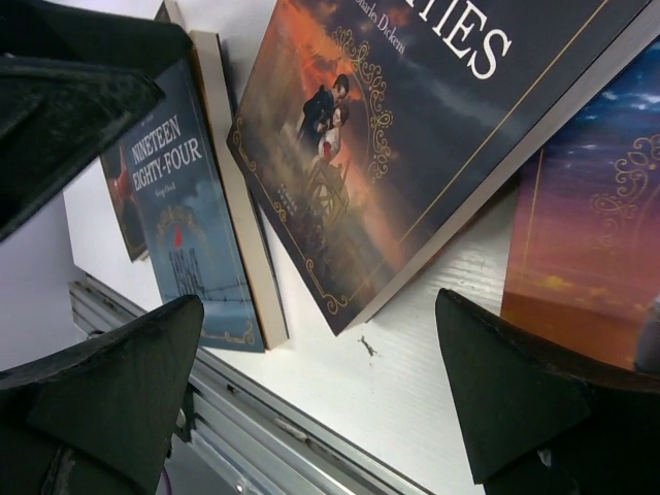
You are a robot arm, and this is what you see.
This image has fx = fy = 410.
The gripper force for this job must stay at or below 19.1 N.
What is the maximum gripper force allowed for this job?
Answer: 19.1 N
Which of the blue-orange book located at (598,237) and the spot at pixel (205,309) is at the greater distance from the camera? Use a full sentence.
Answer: Between the spot at pixel (205,309) and the blue-orange book located at (598,237), the one that lies farther from the camera is the spot at pixel (205,309).
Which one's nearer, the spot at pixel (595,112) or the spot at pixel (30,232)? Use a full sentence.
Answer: Of the spot at pixel (595,112) and the spot at pixel (30,232), the one in front from the camera's view is the spot at pixel (595,112).
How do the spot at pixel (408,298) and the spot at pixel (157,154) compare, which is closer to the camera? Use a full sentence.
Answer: Comparing the spot at pixel (408,298) and the spot at pixel (157,154), the smaller distance from the camera belongs to the spot at pixel (408,298).
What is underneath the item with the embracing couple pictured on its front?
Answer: A white surface
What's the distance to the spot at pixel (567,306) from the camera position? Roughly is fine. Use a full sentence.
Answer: The z-distance from the camera to the spot at pixel (567,306) is 0.13 metres.
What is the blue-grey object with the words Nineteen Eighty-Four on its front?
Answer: Book
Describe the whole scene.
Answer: Several books with illustrated covers and gold decorations lie on a white surface, including Nineteen Eighty-Four and one by Charles Dickens. Dark gripper parts show at the edges of the view. Metal rails run along the edge of the surface.
